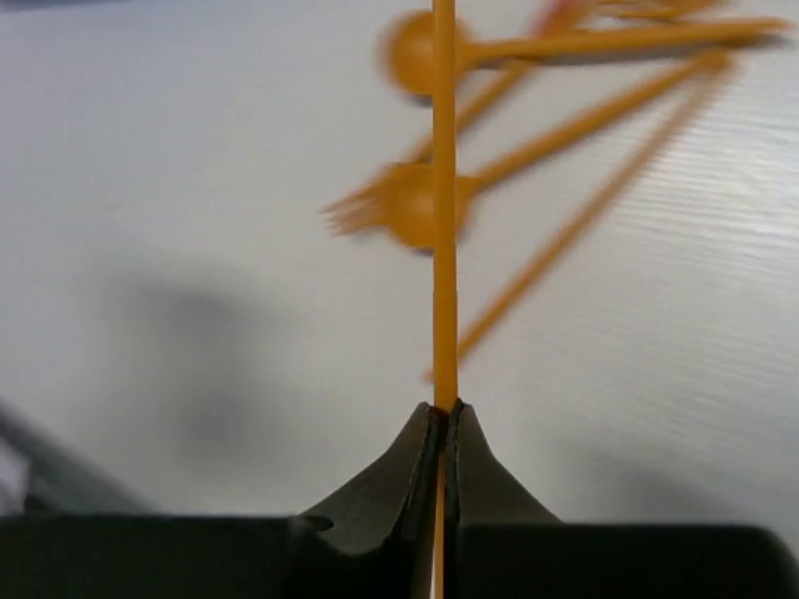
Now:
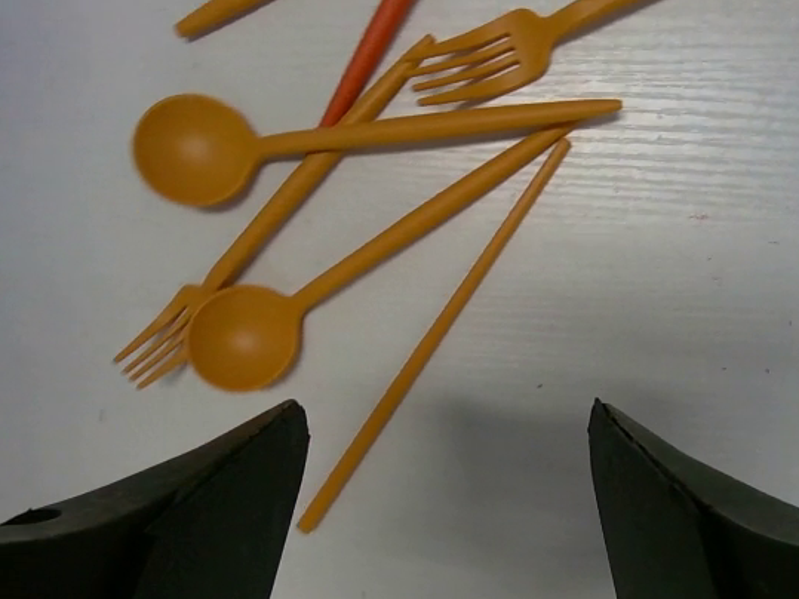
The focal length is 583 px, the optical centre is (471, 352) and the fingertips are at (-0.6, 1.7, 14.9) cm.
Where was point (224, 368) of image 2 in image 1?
[410, 229]
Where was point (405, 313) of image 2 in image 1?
[558, 201]
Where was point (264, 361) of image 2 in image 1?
[442, 227]
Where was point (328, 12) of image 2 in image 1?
out of view
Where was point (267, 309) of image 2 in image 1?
[451, 183]
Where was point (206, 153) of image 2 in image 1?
[430, 52]
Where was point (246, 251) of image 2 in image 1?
[443, 135]
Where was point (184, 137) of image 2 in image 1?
[415, 39]
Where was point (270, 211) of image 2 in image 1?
[470, 104]
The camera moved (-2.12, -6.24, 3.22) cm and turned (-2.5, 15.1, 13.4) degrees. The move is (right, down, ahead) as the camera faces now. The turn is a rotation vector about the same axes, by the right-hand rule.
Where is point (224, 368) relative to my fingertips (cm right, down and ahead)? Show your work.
Match in image 1: (410, 229)
Lens distortion: small
Without the rotation = (410, 229) rotated by (2.5, -15.1, -13.4) degrees = (213, 230)
Shift in y = 230 − 368 = -138 px
Pixels from centre = 230 − 352 = -122 px
Depth = (focal length × move down − pixels from centre × move ahead) / shift = (583 × (-6.24) − (-122) × 3.22) / (-138) = (-3637.92 − (-392.84)) / (-138) = -3245.08 / (-138) = 23.5 cm
Right of the camera = (x − centre x) × depth / focal length = (224 − 471) × 23.5 / 583 = -10.0 cm
Down from the camera = (y − centre y) × depth / focal length = (368 − 352) × 23.5 / 583 = 0.6 cm
From the fingertips = (right, down, depth) − fingertips = (-10.0, 0.6, 23.5) − (-0.6, 1.7, 14.9) = (-9.4, -1.1, 8.6) cm
Is that point where the fingertips would close? no
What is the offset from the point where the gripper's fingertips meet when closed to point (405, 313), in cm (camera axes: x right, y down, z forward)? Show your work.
Match in image 1: (558, 201)
Lens distortion: small
Without the rotation = (558, 201) rotated by (2.5, -15.1, -13.4) degrees = (364, 175)
Shift in y = 175 − 313 = -138 px
Pixels from centre = 175 − 352 = -177 px
Depth = (focal length × move down − pixels from centre × move ahead) / shift = (583 × (-6.24) − (-177) × 3.22) / (-138) = (-3637.92 − (-569.94)) / (-138) = -3067.98 / (-138) = 22.2 cm
Right of the camera = (x − centre x) × depth / focal length = (405 − 471) × 22.2 / 583 = -2.5 cm
Down from the camera = (y − centre y) × depth / focal length = (313 − 352) × 22.2 / 583 = -1.5 cm
From the fingertips = (right, down, depth) − fingertips = (-2.5, -1.5, 22.2) − (-0.6, 1.7, 14.9) = (-1.9, -3.2, 7.3) cm
Is that point where the fingertips would close? no
